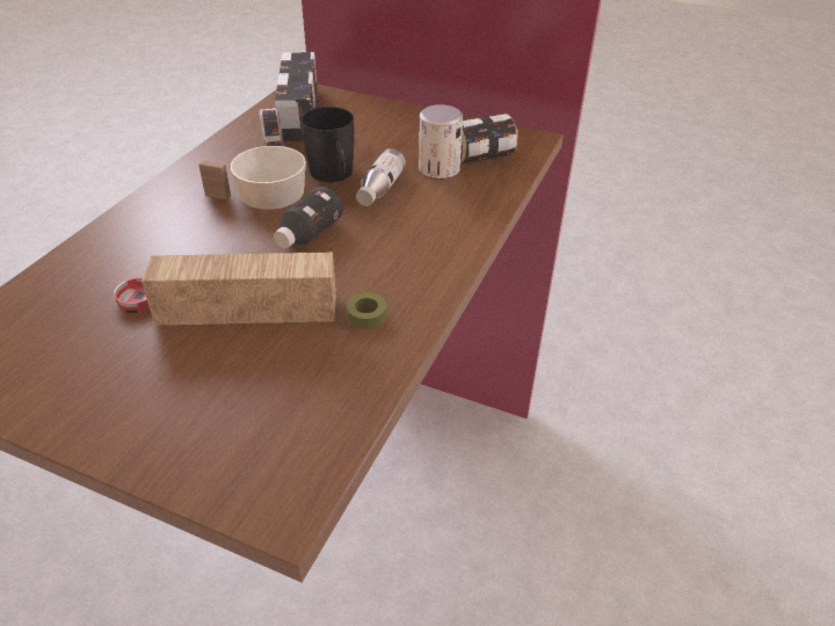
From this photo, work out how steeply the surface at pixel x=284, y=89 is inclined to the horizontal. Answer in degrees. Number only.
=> 0
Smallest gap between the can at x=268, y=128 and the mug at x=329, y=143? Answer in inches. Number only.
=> 2
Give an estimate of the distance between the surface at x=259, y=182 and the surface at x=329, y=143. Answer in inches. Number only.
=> 6
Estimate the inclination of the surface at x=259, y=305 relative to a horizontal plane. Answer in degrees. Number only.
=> 90
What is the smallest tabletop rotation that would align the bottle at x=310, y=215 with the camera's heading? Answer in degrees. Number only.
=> 30
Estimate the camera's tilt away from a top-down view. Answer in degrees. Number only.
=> 49
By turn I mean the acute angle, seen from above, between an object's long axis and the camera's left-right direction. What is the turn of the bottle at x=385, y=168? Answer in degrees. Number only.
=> 70
